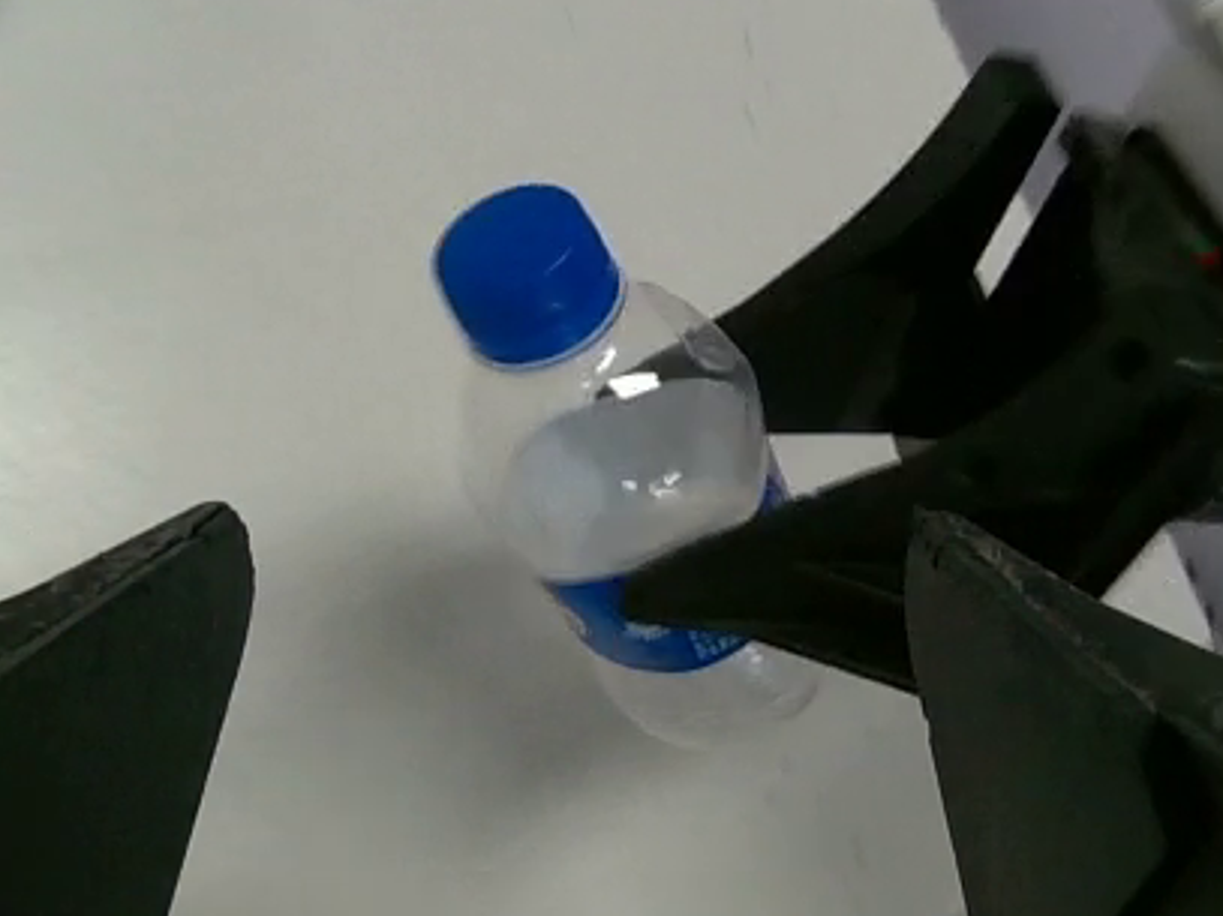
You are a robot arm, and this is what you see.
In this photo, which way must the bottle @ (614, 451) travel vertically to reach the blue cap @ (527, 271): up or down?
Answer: Up
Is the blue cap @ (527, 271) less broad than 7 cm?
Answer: Yes
